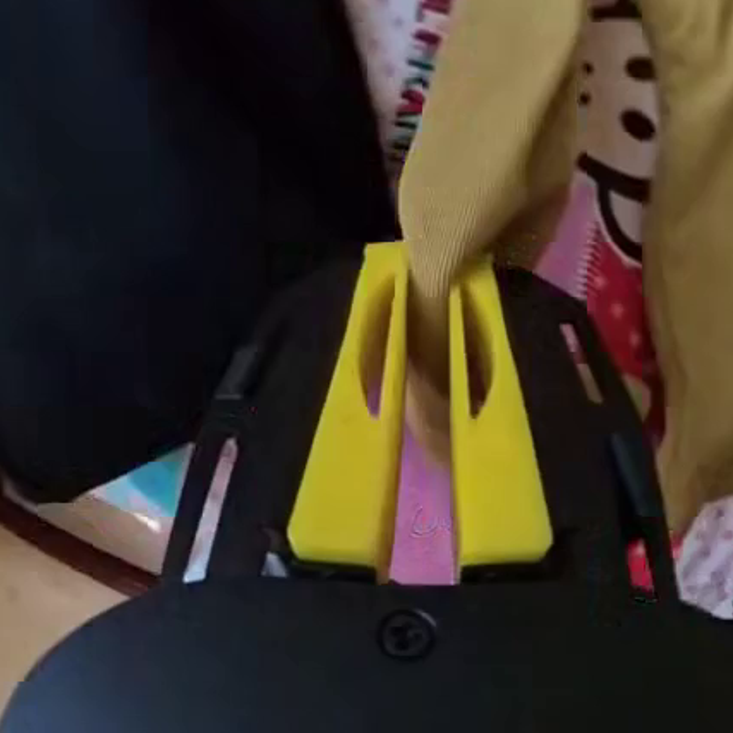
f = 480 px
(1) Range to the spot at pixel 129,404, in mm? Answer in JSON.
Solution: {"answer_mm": 202}
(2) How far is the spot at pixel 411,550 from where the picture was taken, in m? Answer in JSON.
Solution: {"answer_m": 0.286}
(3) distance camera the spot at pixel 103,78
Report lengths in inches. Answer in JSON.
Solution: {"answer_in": 5.9}
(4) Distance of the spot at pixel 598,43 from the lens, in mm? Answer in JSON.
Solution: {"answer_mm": 217}
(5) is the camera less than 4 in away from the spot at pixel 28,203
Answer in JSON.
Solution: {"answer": false}
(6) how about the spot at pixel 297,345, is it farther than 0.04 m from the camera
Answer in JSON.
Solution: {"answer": true}
